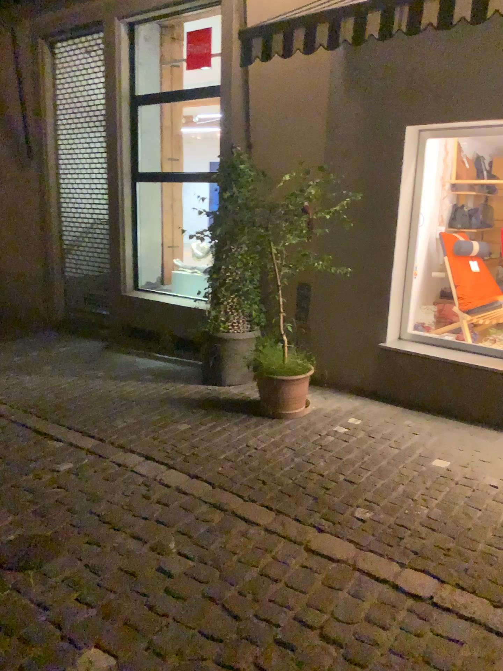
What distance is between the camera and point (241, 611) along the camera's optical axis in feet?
7.64

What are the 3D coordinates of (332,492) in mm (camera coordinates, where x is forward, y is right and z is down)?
(3252, 480, 961)

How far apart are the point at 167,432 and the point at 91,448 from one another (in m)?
0.56

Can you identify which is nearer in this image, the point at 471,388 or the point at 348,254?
the point at 471,388

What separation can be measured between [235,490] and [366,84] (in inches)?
132

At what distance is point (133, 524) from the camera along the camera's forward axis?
9.65ft

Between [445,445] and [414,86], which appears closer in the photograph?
[445,445]

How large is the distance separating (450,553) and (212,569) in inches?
45.2

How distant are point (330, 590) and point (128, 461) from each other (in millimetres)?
1704

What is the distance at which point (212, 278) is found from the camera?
4.52m

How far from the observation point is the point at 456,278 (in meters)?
4.77

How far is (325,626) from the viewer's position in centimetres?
224

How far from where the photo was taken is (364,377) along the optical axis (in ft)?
16.0

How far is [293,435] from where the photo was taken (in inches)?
159

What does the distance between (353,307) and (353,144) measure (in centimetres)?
137

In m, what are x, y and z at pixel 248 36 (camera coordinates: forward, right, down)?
(3.72, -0.01, -1.94)

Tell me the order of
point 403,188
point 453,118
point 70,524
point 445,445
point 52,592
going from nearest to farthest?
1. point 52,592
2. point 70,524
3. point 445,445
4. point 453,118
5. point 403,188

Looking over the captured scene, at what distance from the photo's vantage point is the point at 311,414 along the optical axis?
4438mm

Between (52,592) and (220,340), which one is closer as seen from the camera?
(52,592)

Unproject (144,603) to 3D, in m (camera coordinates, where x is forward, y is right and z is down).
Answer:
(2.35, -0.45, 1.16)

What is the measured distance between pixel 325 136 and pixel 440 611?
12.4 ft

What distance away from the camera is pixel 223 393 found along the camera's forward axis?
4.81m

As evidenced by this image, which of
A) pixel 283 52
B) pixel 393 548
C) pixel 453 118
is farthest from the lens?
pixel 453 118
